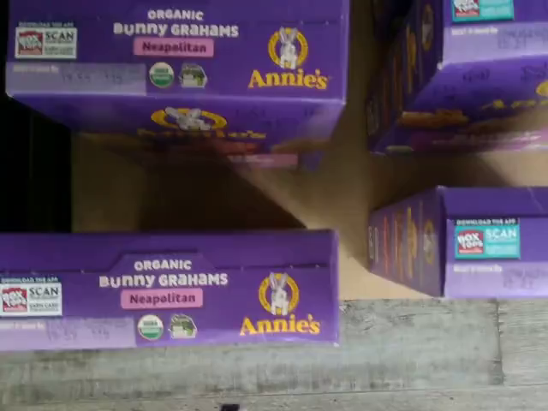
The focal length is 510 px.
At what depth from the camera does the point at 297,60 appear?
0.677 ft

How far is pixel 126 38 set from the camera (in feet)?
0.67

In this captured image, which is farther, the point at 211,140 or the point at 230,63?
the point at 211,140

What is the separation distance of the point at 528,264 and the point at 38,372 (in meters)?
0.44

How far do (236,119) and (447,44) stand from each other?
9.4 cm

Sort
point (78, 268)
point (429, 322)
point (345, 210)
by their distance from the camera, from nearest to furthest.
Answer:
1. point (78, 268)
2. point (345, 210)
3. point (429, 322)

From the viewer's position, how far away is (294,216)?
40.8 centimetres

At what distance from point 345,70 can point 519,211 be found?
0.09 meters

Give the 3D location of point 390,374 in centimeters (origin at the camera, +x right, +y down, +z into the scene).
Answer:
(9.8, 14.3, 46.4)

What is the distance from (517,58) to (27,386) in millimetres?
475

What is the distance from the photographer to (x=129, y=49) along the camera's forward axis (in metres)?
0.20

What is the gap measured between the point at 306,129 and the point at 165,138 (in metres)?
0.08

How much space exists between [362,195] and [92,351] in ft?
0.93

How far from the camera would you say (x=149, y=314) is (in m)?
0.20

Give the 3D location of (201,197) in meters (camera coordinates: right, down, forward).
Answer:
(-0.064, -0.014, 0.414)

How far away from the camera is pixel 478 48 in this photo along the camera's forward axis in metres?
0.21

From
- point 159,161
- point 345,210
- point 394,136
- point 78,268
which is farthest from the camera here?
point 345,210

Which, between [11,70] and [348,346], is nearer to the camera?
[11,70]

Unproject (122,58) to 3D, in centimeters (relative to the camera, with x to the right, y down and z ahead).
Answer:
(-6.3, -6.2, 20.5)

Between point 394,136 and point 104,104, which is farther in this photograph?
point 394,136

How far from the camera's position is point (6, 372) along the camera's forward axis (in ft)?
1.56

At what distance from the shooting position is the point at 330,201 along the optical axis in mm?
407

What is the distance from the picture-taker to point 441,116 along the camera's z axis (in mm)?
288
